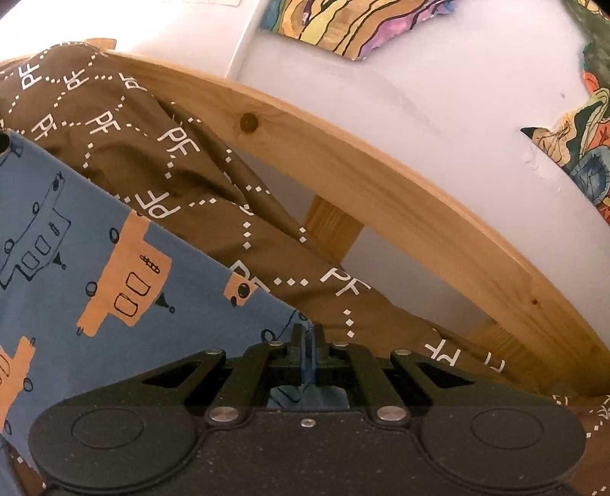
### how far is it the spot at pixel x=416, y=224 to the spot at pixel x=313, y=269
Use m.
approx. 0.085 metres

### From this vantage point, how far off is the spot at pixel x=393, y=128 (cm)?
approx. 23.4 centimetres

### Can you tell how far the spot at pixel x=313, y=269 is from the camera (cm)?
approx. 21.1 centimetres

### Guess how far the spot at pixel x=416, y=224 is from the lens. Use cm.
approx. 20.1 centimetres

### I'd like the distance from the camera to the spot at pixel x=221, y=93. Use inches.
approx. 8.8 inches

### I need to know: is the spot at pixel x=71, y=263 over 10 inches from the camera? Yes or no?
no

